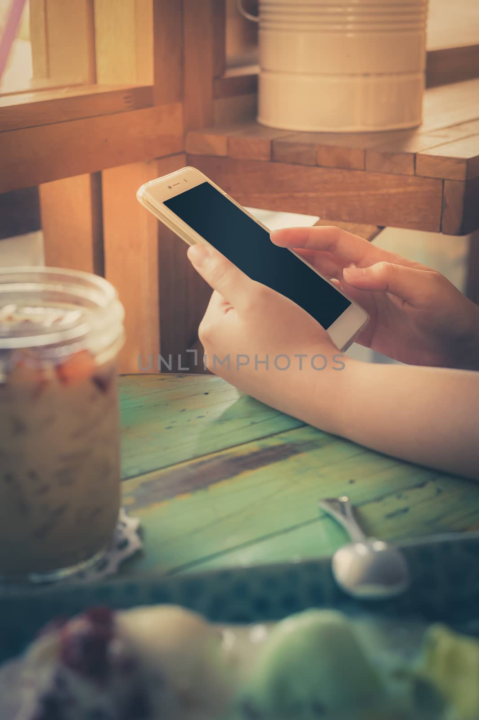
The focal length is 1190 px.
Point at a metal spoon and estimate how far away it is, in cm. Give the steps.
Location: (365, 559)
Edges: (325, 499), (391, 597)
Size in pixels = √((391 − 325)² + (597 − 499)²) = 118 px
Real size ≈ 6.5 cm
Depth = focal length × real size ÷ size in pixels = 1190 × 6.5 ÷ 118 = 65.6 cm
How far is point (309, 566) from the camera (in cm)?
65.6
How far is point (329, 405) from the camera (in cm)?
81.8
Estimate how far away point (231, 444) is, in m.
0.817
